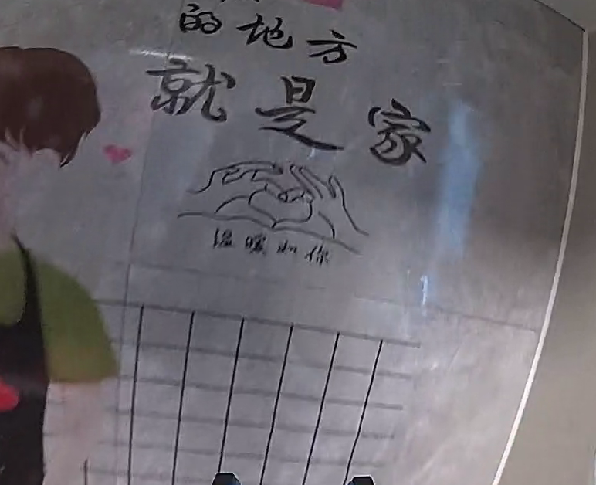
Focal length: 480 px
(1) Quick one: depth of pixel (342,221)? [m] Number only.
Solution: 0.390
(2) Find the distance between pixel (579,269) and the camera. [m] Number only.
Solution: 0.416
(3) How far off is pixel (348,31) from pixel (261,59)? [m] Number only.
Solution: 0.080
